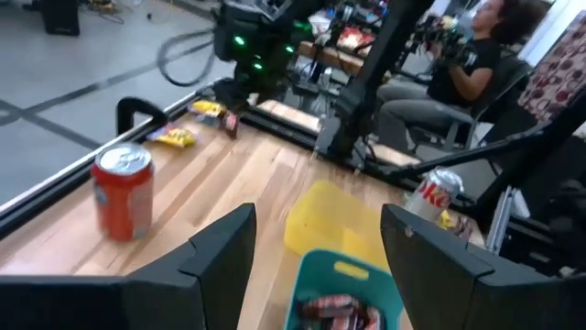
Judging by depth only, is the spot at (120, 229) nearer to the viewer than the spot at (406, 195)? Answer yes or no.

Yes.

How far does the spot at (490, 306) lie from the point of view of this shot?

56 mm.

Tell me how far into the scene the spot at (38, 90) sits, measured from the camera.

2004 mm.

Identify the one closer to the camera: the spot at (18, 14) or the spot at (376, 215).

The spot at (376, 215).

